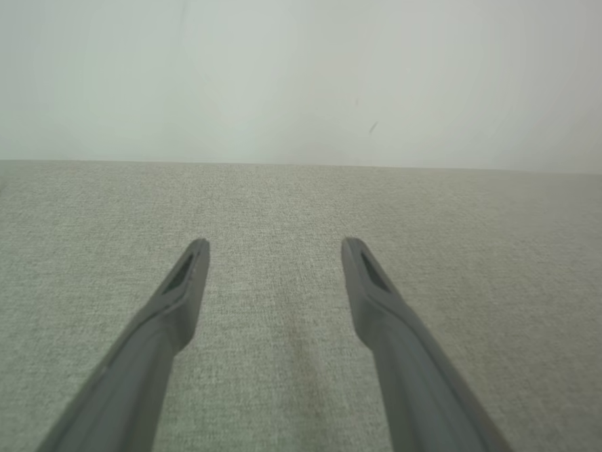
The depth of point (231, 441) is 10.6 centimeters.
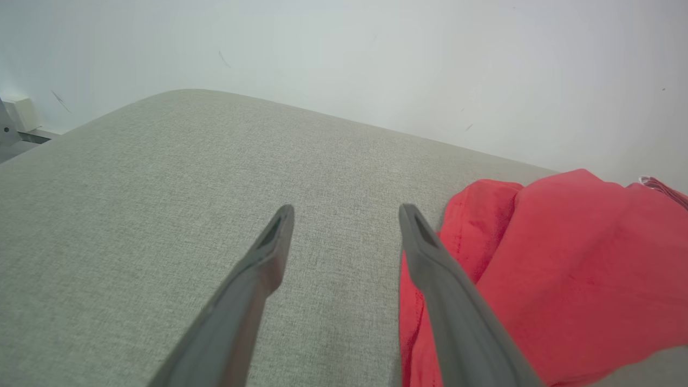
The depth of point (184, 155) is 26.6 centimeters.
